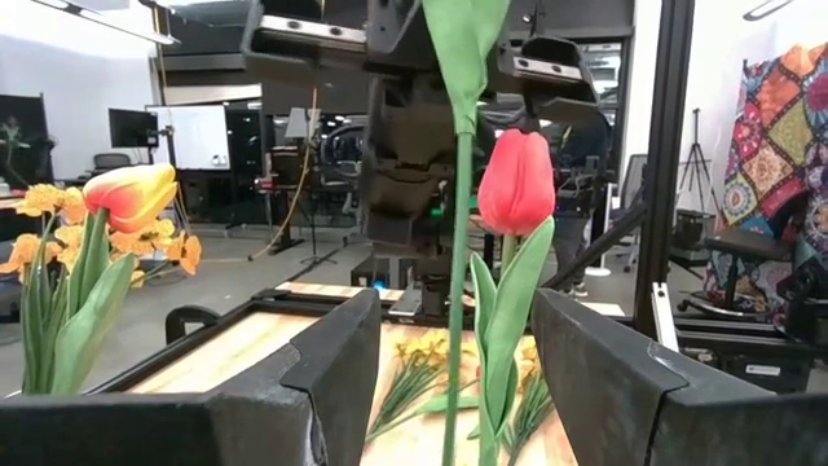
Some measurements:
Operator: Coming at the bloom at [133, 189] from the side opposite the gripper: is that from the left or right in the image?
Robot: left
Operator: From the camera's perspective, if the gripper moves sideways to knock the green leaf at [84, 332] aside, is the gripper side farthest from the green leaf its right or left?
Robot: right
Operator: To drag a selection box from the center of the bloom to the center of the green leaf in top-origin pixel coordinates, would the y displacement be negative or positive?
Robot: positive
